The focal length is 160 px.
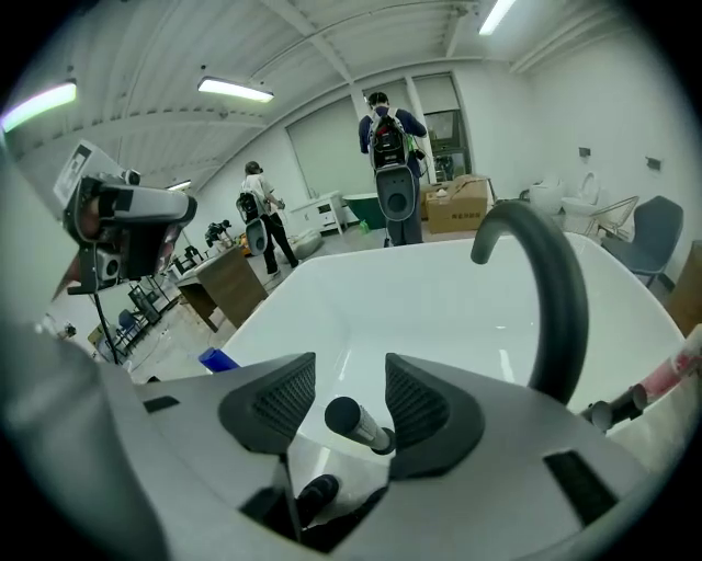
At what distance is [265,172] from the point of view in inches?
130.51

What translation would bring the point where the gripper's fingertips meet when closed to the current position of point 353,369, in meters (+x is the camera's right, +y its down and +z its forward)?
(0.012, 0.447, 0.712)

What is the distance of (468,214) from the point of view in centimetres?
171.4

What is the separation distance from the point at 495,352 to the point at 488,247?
82.4 cm

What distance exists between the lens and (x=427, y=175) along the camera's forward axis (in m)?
2.692

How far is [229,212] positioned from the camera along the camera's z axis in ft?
13.706

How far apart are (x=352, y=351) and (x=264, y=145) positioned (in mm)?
4465

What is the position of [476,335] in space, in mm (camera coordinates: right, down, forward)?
(631, 303, 704)

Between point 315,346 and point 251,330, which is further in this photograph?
point 315,346

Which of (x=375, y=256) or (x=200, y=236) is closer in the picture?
(x=375, y=256)

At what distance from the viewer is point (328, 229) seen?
3.442 metres

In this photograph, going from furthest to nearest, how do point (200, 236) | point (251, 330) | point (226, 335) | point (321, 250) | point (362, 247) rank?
point (200, 236) → point (321, 250) → point (362, 247) → point (226, 335) → point (251, 330)

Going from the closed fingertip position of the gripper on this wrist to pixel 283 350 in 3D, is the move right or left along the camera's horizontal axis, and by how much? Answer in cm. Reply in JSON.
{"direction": "left", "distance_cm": 29.7}

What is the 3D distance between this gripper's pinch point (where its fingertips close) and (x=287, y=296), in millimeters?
725

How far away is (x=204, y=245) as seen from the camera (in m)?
5.115

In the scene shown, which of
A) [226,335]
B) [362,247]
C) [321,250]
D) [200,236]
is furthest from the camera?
[200,236]

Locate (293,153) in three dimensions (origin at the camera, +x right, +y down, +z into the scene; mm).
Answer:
(-1290, -2671, 3001)

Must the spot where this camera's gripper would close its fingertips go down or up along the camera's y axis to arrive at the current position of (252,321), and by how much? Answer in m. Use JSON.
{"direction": "down", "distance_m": 0.129}

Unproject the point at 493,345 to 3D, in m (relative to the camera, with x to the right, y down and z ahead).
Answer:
(0.699, 0.345, 0.644)

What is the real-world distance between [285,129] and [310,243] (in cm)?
264.6

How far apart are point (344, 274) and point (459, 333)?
68.3 cm

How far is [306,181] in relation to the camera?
337.0cm

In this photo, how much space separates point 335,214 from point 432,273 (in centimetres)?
284.5

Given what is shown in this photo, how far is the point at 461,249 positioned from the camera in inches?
24.94

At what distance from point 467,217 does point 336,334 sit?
2027mm

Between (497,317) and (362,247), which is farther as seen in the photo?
(362,247)

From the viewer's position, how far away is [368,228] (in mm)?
2829
